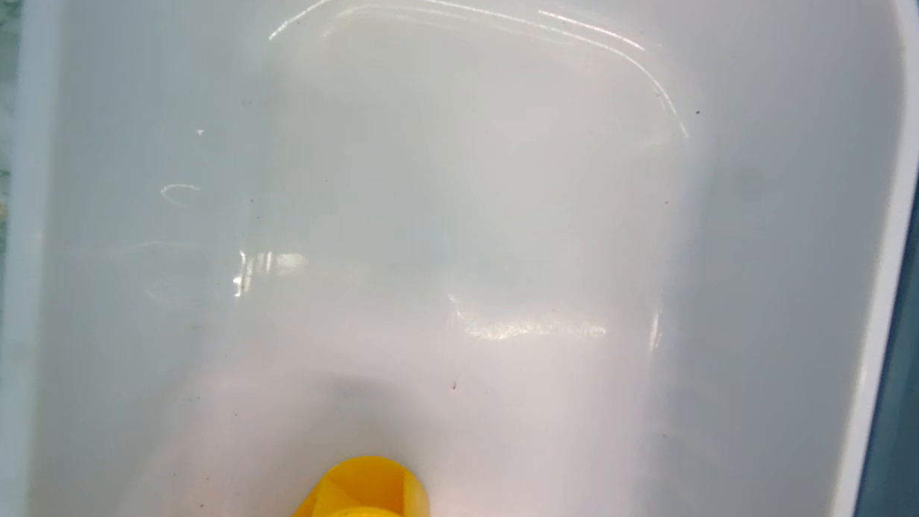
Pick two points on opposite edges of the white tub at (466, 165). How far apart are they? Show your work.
Real span ~ 16.2 cm
Edge pixels: (4, 328), (885, 328)
Apparent span = 885 - 4 = 881 px
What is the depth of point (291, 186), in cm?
14.2
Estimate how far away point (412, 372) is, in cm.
15.4
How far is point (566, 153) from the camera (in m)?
0.15
